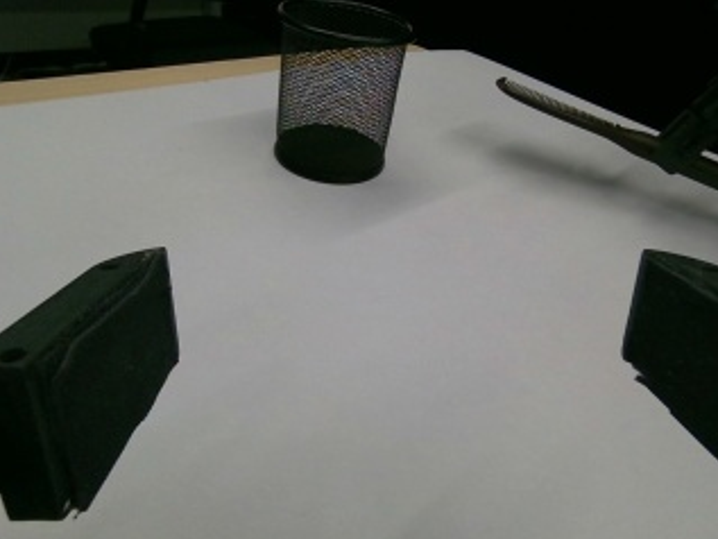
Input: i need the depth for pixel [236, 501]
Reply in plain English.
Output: From the lens, pixel [236, 501] is about 6.6 inches away.
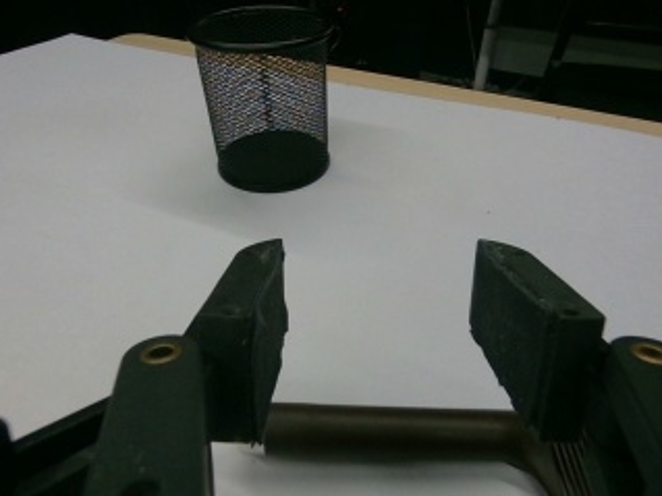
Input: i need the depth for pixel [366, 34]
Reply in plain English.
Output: From the lens, pixel [366, 34] is about 70.9 inches away.
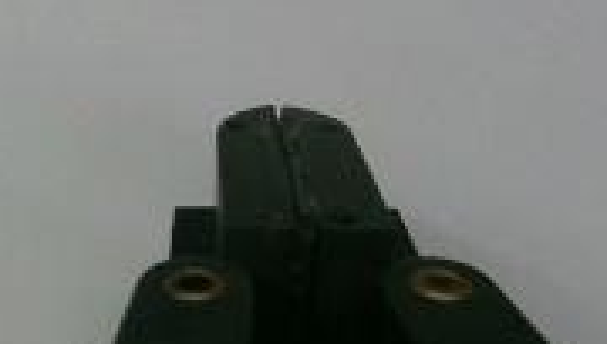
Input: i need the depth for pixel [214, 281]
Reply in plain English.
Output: From the lens, pixel [214, 281] is about 2.8 inches away.
